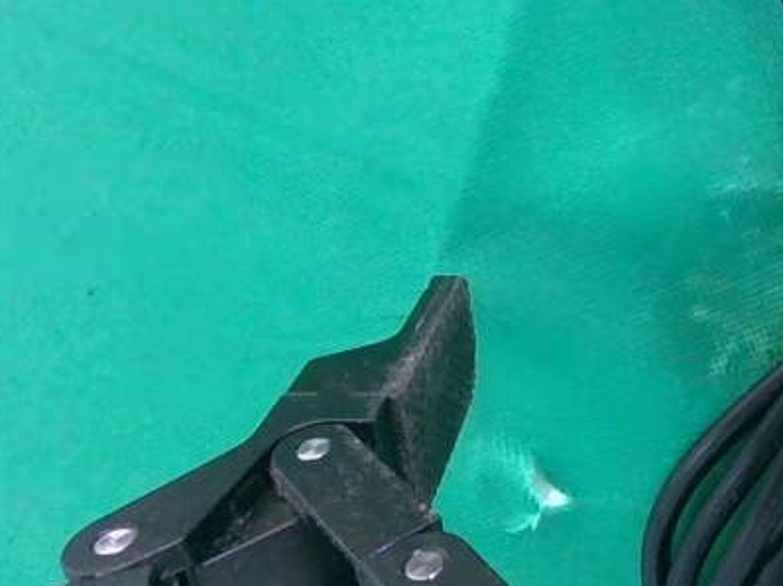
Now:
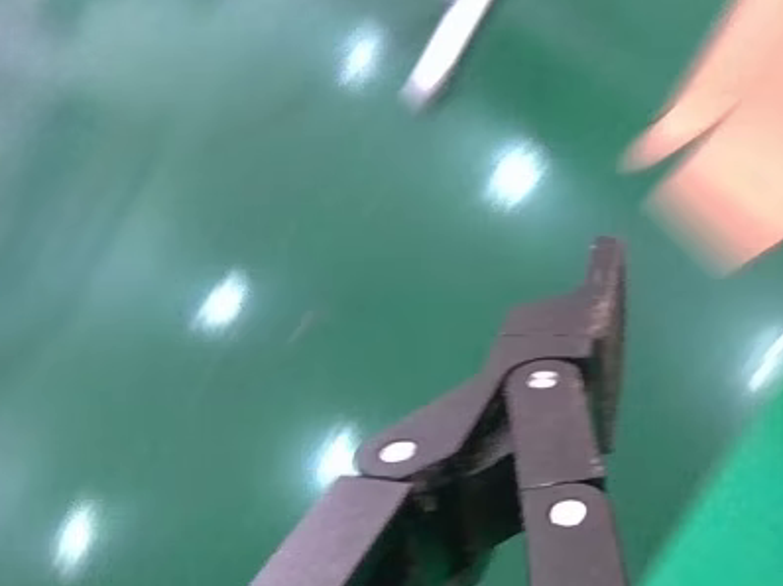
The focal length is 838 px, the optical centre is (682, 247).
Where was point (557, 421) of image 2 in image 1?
on the gripper
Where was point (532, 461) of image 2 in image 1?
on the gripper
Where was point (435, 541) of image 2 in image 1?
on the gripper
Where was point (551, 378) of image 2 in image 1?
on the gripper
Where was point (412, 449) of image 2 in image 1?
on the gripper
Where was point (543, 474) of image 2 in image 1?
on the gripper
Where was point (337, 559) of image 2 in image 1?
on the gripper
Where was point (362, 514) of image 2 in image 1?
on the gripper
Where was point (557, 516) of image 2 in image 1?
on the gripper
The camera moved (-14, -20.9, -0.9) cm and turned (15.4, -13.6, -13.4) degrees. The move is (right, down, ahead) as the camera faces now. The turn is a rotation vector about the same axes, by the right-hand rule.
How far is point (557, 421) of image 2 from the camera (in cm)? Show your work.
In image 1: it moves with the camera, so can't triangulate
Estimated depth ≈ 10.5 cm
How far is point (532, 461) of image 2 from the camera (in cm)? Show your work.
In image 1: it moves with the camera, so can't triangulate
Estimated depth ≈ 9.9 cm
